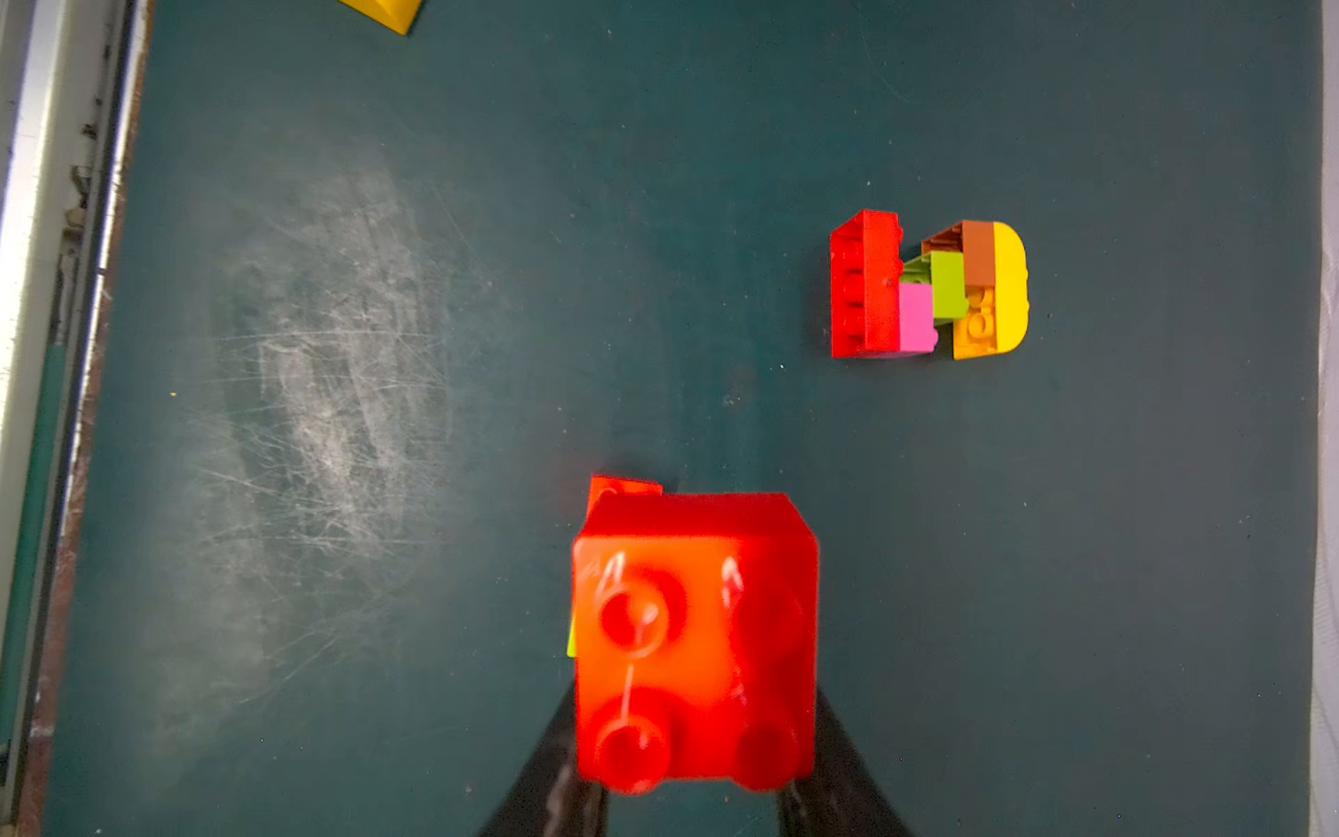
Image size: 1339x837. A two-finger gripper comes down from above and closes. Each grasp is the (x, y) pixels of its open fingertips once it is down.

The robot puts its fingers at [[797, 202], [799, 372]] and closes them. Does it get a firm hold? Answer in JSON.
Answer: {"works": false, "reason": "misses"}

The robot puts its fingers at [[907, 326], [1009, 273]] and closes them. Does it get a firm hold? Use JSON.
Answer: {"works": false, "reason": "finger_hits_object"}

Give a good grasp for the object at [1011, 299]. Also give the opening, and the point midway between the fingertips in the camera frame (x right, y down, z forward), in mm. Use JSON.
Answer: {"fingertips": [[912, 217], [914, 376]], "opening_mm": 85, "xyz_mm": [135, -62, 267]}

